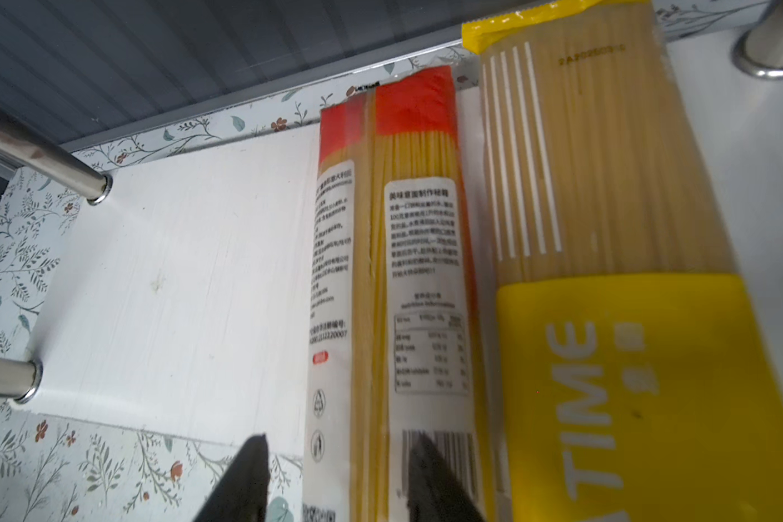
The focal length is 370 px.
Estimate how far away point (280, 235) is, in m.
0.242
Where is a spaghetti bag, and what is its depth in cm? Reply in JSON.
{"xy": [396, 365], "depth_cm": 15.1}
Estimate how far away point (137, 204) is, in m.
0.316
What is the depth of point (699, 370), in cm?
11.7
